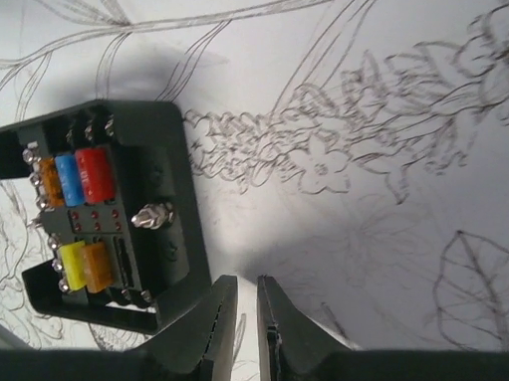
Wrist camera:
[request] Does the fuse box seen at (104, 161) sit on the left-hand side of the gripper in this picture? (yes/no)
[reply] yes
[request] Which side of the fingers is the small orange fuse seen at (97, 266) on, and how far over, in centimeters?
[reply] left: 5.6 centimeters
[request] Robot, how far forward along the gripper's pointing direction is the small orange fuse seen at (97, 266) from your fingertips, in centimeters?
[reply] 1.0 centimeters
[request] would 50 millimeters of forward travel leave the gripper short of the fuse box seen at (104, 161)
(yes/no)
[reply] no
